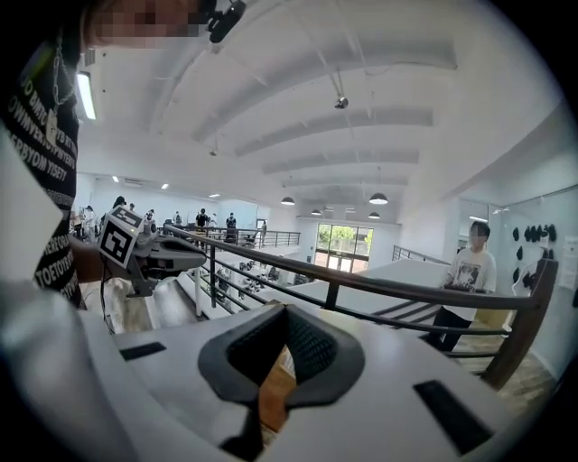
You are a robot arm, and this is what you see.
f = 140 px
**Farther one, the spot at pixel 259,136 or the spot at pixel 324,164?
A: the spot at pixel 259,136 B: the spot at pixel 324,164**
B: the spot at pixel 324,164

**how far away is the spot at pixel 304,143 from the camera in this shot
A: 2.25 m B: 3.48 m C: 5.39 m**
B: 3.48 m

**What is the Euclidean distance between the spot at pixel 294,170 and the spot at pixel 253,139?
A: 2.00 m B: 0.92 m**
A: 2.00 m

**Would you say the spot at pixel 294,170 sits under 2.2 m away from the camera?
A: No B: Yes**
A: No

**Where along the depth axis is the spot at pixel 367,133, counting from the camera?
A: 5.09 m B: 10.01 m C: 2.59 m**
C: 2.59 m

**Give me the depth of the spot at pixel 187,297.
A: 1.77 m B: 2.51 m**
A: 1.77 m

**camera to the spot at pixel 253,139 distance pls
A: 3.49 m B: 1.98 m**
A: 3.49 m

